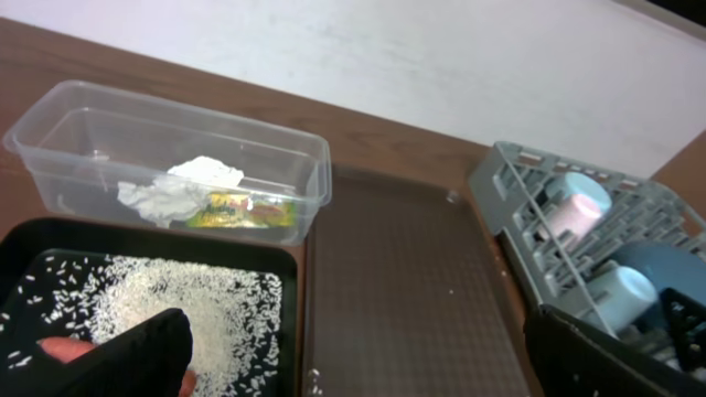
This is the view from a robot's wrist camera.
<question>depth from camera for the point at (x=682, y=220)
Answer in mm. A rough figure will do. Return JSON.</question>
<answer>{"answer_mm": 767}</answer>
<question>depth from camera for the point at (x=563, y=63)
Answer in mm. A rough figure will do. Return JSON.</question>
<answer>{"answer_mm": 745}</answer>
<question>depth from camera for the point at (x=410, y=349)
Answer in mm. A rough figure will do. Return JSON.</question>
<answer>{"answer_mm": 424}</answer>
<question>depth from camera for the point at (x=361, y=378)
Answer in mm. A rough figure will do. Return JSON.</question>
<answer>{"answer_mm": 379}</answer>
